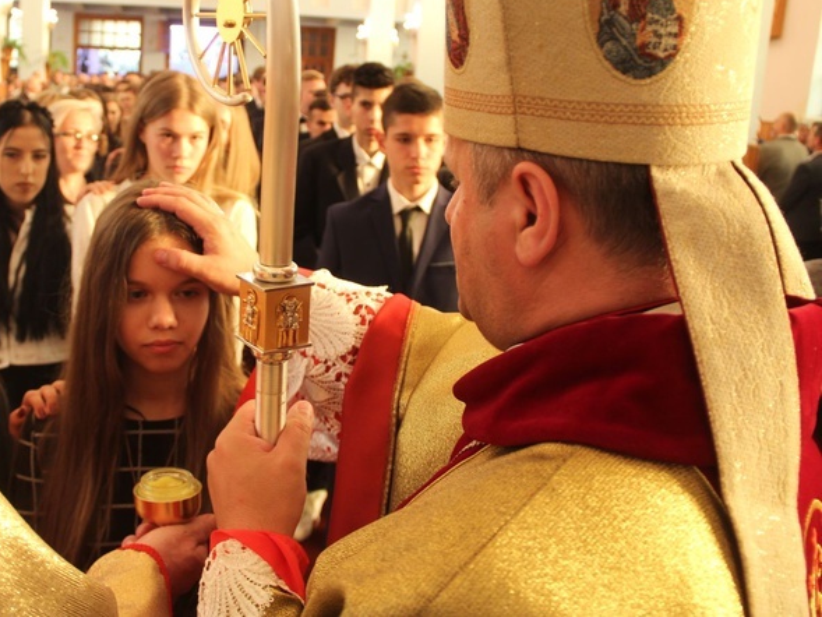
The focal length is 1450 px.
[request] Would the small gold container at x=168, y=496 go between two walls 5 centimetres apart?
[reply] no
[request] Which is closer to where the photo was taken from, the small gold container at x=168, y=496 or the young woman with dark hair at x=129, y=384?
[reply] the small gold container
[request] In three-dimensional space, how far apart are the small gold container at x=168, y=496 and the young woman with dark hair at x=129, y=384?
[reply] about 50.7 centimetres
